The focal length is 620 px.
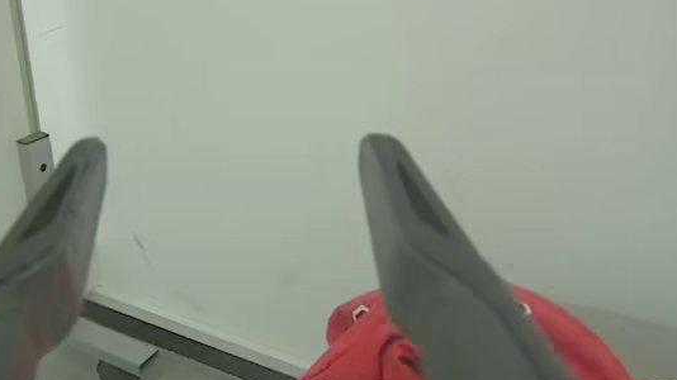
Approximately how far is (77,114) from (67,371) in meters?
0.38

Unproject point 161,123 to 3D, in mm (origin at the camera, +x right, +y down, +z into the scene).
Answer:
(-238, -90, 794)

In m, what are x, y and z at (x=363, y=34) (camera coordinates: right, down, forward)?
(0.027, -0.169, 0.660)

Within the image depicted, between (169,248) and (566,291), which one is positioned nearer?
(566,291)

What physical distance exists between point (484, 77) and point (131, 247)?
1.828 feet

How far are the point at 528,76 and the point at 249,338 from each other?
0.50 metres

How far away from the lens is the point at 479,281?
0.08 meters

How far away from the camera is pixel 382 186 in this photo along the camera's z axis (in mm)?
98

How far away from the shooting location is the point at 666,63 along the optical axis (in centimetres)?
57.2

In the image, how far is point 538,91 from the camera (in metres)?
0.62

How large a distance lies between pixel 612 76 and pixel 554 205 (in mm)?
136

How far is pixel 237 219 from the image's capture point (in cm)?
79.5

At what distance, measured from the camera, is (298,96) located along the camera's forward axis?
2.328ft

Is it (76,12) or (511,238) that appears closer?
(511,238)

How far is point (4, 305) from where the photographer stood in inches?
2.73

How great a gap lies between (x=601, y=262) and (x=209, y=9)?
506mm

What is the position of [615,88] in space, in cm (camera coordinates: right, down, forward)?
(24.9, -9.5, 59.2)

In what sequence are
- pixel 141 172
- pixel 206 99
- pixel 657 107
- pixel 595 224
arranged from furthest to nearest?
1. pixel 141 172
2. pixel 206 99
3. pixel 595 224
4. pixel 657 107

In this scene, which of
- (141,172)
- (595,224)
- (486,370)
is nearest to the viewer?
(486,370)

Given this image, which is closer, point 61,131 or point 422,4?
point 422,4

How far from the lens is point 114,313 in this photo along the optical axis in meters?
0.92

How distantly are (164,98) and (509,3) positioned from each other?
435 millimetres

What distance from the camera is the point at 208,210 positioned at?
80.8 centimetres
